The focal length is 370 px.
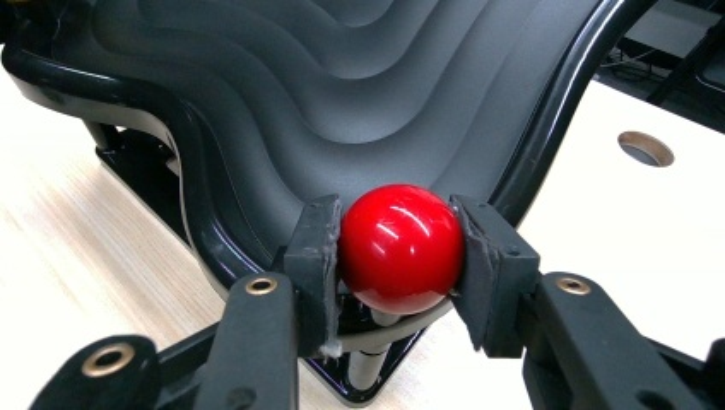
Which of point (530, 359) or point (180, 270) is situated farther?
point (180, 270)

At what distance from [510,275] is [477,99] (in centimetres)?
8.9

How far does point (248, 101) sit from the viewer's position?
169 mm

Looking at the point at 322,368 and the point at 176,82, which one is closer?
the point at 176,82

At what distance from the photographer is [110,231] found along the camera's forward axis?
249 mm

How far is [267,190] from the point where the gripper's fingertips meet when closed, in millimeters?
64

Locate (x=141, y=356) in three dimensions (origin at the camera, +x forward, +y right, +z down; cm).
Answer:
(5.5, -3.3, 2.3)

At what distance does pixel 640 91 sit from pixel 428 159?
188.8 cm

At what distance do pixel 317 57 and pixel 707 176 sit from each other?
37.4cm

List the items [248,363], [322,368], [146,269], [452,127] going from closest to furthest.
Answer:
[248,363]
[452,127]
[322,368]
[146,269]

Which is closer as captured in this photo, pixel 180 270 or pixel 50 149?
pixel 180 270

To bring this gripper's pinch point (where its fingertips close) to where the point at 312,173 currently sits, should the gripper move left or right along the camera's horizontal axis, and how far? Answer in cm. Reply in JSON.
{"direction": "left", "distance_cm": 2.9}

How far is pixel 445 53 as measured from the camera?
0.501 ft

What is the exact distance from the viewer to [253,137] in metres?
0.162

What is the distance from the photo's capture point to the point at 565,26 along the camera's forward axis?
0.133 meters

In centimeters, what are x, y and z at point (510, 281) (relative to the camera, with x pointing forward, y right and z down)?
(7.4, 3.0, 1.5)

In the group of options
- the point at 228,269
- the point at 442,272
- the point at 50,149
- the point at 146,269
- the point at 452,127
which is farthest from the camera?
the point at 50,149

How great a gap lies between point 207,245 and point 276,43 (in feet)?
0.352

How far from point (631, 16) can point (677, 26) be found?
1.644m

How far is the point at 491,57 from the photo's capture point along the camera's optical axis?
0.144 metres

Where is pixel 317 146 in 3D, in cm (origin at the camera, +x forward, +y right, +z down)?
(15.8, -1.9, -2.6)

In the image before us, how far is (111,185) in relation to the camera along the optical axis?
0.901 feet

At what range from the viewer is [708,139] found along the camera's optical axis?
1.214 ft

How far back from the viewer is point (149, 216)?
0.260 m

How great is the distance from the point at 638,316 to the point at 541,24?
0.210m

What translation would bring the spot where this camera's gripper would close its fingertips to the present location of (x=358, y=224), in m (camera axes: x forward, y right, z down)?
(-0.020, -0.010, -0.004)

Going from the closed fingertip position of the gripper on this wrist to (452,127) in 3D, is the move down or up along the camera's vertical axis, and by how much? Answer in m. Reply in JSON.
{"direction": "up", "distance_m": 0.039}
